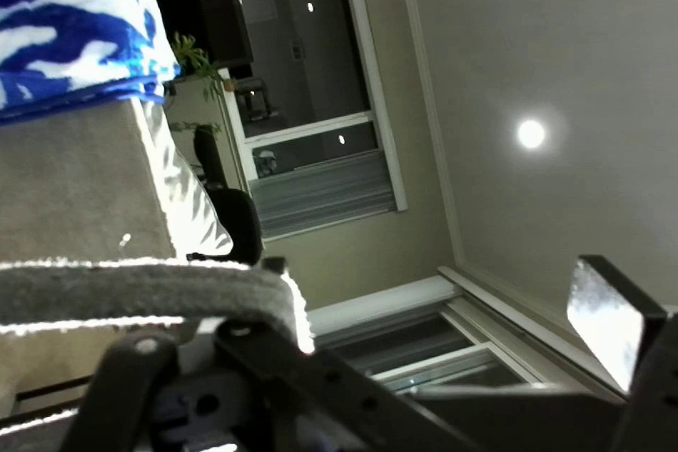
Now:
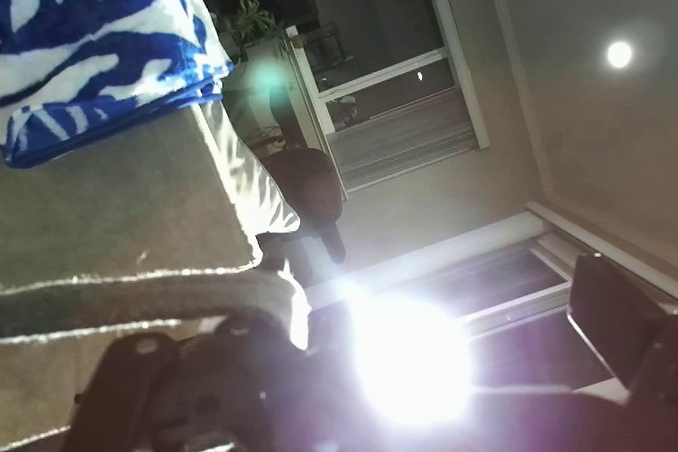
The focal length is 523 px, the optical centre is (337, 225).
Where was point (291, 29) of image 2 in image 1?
[223, 71]
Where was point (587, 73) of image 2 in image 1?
[501, 147]
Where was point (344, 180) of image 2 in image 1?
[263, 227]
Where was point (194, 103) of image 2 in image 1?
[135, 98]
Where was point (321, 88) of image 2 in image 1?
[248, 134]
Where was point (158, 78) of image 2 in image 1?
[100, 61]
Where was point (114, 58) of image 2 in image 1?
[51, 31]
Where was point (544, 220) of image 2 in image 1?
[455, 284]
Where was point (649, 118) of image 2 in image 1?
[555, 193]
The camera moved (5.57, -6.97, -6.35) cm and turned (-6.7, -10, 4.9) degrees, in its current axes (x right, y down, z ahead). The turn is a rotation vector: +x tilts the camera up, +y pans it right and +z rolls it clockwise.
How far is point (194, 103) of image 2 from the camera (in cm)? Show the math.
Match in image 1: (135, 98)
Lens distortion: small
Corrected for the turn = (135, 98) rotated by (6.7, 10, -4.9) degrees = (217, 53)
Disparity in y = 53 − 103 = -50 px
Pixels from centre = 53 − 225 = -172 px
Depth = (focal length × move down − pixels from centre × move ahead) ÷ disparity = (523 × (-6.97) − (-172) × (-6.35)) ÷ (-50) = (-3645.31 − 1092.2) ÷ (-50) = -4737.51 ÷ (-50) = 94.8 cm
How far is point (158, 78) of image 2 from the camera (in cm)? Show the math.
Match in image 1: (100, 61)
Lens distortion: small
Corrected for the turn = (100, 61) rotated by (6.7, 10, -4.9) degrees = (181, 21)
Disparity in y = 21 − 78 = -57 px
Pixels from centre = 21 − 225 = -204 px
Depth = (focal length × move down − pixels from centre × move ahead) ÷ disparity = (523 × (-6.97) − (-204) × (-6.35)) ÷ (-57) = (-3645.31 − 1295.4) ÷ (-57) = -4940.71 ÷ (-57) = 86.7 cm
